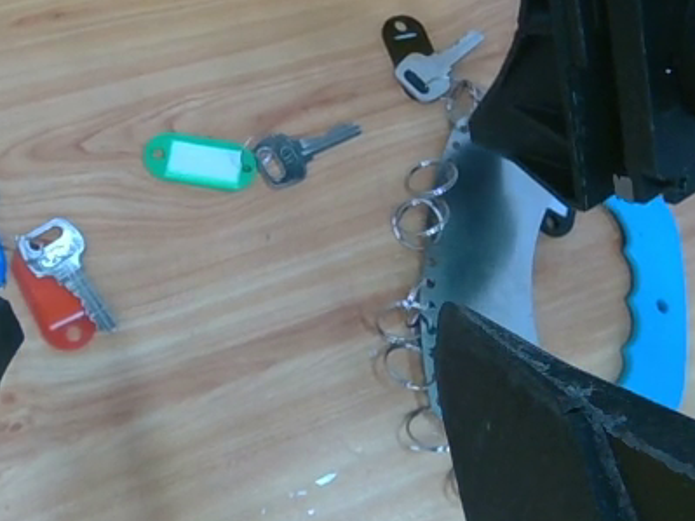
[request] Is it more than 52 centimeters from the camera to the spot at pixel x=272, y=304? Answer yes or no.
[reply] no
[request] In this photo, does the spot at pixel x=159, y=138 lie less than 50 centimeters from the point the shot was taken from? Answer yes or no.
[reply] yes
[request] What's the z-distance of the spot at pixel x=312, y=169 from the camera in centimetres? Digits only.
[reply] 33.5
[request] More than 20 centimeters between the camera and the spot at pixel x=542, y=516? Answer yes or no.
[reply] no
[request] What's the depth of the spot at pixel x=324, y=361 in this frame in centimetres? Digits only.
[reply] 30.9
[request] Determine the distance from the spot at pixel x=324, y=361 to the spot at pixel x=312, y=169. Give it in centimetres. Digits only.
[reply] 8.5
